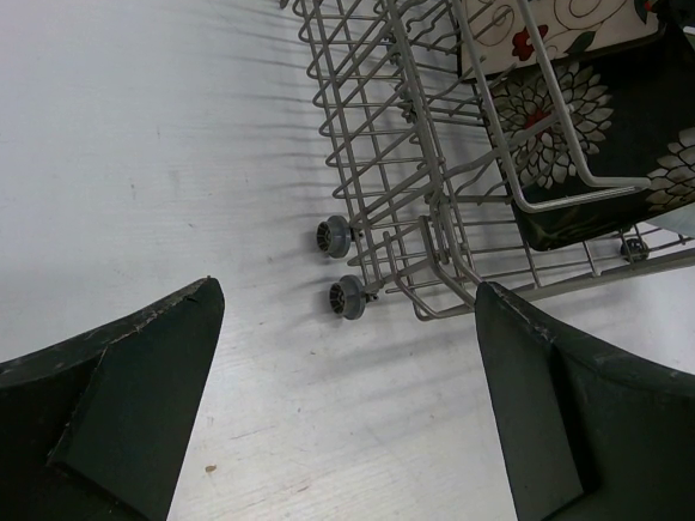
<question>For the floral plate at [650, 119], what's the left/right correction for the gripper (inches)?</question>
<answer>Roughly 10.6in right.</answer>
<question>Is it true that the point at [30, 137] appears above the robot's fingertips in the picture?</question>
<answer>Yes.</answer>
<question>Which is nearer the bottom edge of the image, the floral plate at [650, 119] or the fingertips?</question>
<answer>The fingertips are nearer the bottom of the image than the floral plate at [650, 119].</answer>
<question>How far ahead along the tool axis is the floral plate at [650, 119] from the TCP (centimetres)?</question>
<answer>Close to 27.8cm.</answer>
